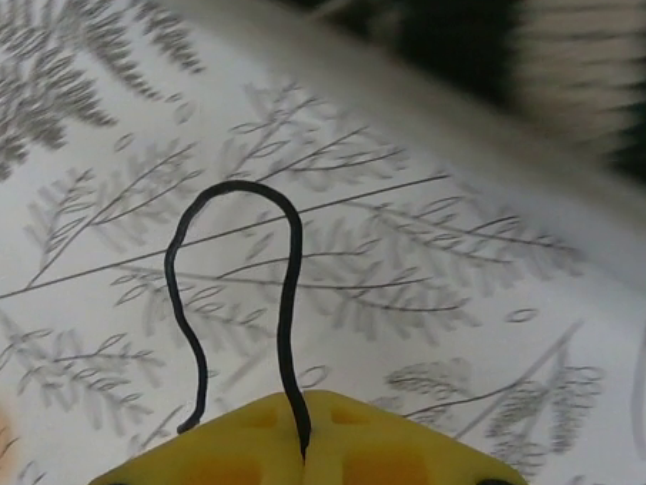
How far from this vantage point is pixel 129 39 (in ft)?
0.430

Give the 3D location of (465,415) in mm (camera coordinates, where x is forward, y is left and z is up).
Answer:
(123, -30, -37)

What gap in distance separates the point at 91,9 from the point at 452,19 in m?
0.087

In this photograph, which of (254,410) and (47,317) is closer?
(254,410)

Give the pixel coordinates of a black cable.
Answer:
(245, 186)

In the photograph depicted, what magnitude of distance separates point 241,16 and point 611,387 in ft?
0.374

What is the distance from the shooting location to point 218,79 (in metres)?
0.128

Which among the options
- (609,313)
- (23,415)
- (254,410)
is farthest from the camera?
(23,415)

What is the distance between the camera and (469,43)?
120 millimetres

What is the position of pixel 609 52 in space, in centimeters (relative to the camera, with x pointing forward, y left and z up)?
(11.6, -6.0, 4.0)

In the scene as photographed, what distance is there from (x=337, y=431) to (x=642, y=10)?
104 millimetres

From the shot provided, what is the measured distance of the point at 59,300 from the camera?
13.6 cm

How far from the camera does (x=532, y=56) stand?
0.386 ft

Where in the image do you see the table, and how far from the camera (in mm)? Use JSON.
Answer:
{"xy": [548, 335], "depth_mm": 120}

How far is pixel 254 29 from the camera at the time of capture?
12.6 cm

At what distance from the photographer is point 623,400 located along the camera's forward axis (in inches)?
4.65

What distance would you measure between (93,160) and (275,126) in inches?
1.84

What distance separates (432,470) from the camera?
6.8 cm

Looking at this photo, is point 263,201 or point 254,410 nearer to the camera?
point 254,410
